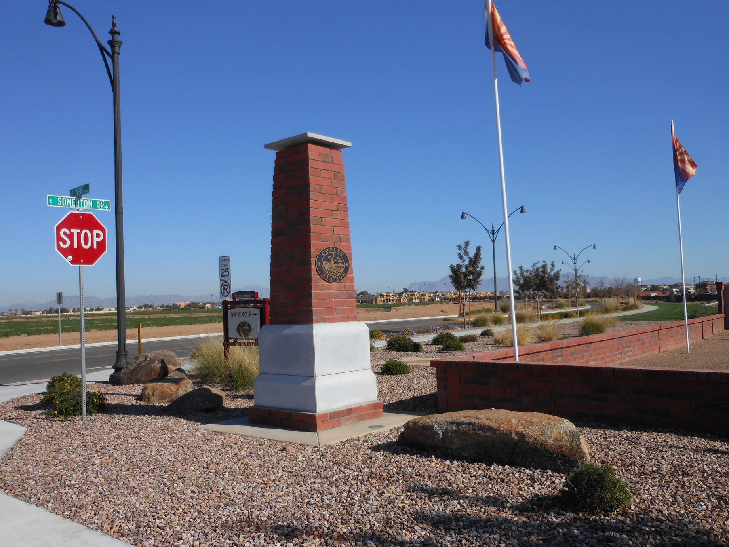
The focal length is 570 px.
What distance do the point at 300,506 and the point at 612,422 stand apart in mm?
4150

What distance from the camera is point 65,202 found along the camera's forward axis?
8.45 meters

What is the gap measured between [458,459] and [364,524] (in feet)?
5.78

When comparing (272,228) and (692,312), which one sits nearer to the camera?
(272,228)

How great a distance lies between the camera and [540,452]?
520 cm

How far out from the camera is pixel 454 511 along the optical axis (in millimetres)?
4294

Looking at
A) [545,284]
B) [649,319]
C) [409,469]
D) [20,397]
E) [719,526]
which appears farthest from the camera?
[545,284]

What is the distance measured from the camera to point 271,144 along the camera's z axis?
25.2ft

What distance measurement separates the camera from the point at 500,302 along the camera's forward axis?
65309 mm

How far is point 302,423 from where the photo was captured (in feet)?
23.4

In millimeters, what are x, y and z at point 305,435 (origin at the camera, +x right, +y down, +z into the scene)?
(-712, 1955, 6864)

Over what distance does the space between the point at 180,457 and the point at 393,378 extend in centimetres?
616

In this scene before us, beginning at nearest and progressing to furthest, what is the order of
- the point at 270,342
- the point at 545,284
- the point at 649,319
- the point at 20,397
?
the point at 270,342
the point at 20,397
the point at 649,319
the point at 545,284

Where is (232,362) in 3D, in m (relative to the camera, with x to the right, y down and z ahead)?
(-2.73, 1.83, 11.68)

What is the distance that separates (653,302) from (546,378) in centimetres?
7430

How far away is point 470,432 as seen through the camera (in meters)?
5.54

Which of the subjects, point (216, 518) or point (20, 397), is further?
point (20, 397)

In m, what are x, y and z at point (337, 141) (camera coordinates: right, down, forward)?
(-0.37, -1.77, 7.72)

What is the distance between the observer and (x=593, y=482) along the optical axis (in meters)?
4.13

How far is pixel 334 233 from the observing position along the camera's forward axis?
7638 mm

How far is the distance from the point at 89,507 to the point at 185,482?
2.72ft

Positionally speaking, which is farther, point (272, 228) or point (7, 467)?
point (272, 228)

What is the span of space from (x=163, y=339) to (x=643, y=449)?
29.6 metres
